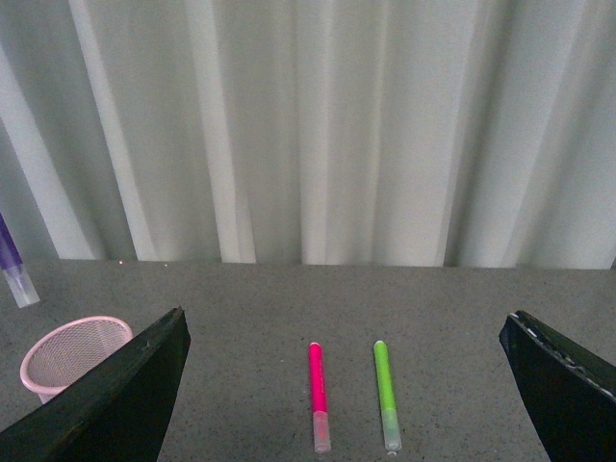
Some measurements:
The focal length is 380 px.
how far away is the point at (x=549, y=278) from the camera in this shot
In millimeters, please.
It's 614 millimeters away.
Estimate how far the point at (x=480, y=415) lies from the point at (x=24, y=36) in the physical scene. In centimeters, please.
73.1 centimeters or so.
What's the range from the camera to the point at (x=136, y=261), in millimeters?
664 millimeters, roughly.
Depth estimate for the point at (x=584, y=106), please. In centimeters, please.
53.5 centimeters, roughly.
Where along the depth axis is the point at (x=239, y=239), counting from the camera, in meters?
Roughly 0.632 meters.
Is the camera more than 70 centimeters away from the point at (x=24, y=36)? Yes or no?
no
